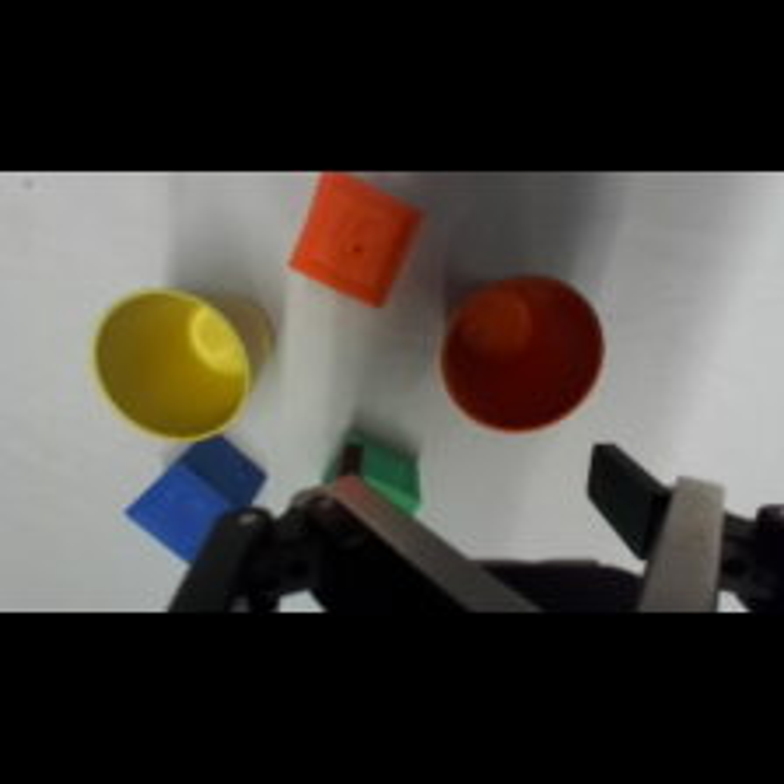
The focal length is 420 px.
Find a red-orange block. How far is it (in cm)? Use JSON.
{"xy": [355, 239], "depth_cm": 21.9}
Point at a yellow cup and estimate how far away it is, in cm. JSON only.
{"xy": [169, 362], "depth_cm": 26.5}
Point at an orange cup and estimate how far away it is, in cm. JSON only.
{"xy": [523, 355], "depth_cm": 28.1}
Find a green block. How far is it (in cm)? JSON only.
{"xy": [379, 470], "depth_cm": 27.4}
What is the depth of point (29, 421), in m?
0.307
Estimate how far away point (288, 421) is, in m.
0.304
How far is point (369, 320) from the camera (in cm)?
28.0
